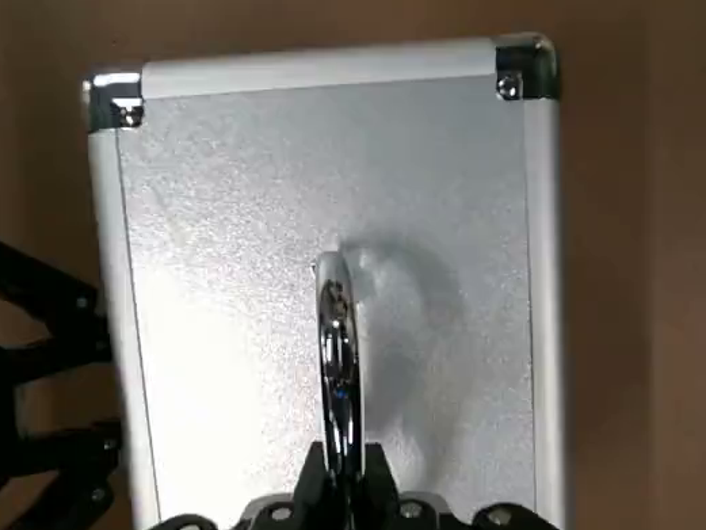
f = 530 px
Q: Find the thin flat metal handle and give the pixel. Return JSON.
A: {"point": [336, 334]}
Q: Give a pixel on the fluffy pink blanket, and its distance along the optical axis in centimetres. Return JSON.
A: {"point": null, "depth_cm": null}
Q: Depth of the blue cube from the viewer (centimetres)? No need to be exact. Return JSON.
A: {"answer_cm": null}
